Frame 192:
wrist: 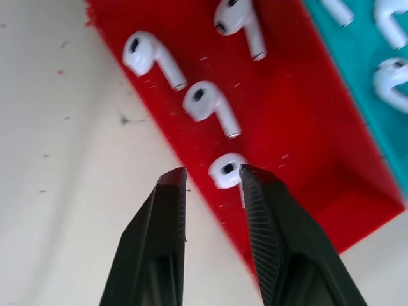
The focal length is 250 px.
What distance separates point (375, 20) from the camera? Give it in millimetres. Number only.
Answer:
139
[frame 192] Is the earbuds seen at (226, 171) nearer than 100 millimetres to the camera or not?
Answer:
No.
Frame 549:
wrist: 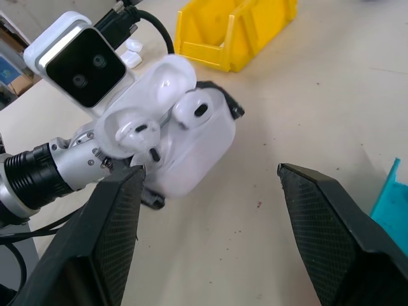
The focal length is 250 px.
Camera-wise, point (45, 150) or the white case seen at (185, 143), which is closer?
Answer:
white case seen at (185, 143)
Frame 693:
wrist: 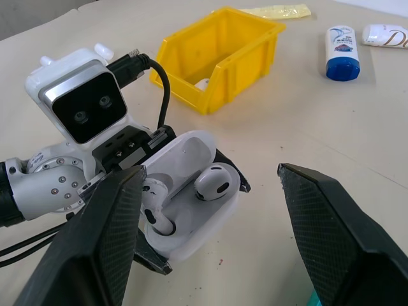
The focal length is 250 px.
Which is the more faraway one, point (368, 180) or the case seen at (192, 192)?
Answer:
point (368, 180)
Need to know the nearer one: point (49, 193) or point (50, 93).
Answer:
point (50, 93)
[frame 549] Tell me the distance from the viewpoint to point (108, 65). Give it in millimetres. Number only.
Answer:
165
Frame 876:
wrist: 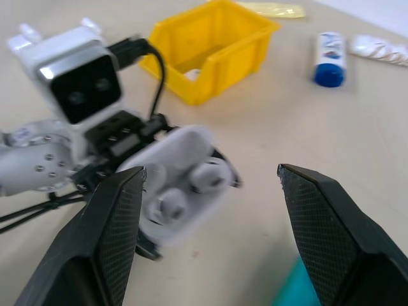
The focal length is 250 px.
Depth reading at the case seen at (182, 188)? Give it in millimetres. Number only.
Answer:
137
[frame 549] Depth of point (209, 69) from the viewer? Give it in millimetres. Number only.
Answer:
383
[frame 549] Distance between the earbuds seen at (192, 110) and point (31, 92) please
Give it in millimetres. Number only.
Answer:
668
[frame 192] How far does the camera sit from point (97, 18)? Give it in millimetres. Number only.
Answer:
125
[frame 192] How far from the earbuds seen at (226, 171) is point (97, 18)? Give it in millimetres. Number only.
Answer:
102
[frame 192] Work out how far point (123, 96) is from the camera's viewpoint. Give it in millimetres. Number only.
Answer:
138
